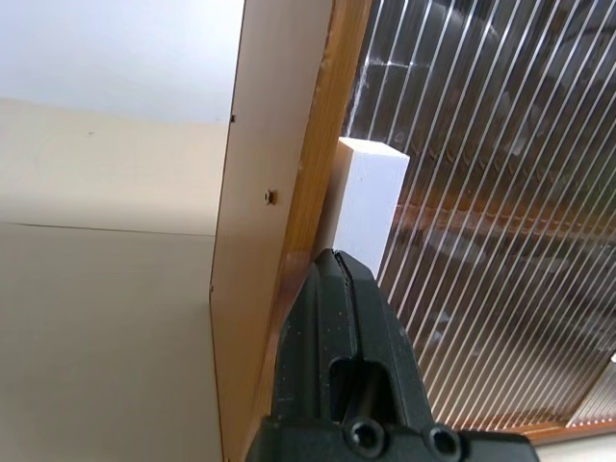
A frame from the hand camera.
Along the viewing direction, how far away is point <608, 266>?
165 millimetres
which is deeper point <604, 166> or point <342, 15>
point <604, 166>
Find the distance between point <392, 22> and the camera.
99 millimetres
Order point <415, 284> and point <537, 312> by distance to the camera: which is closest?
point <415, 284>
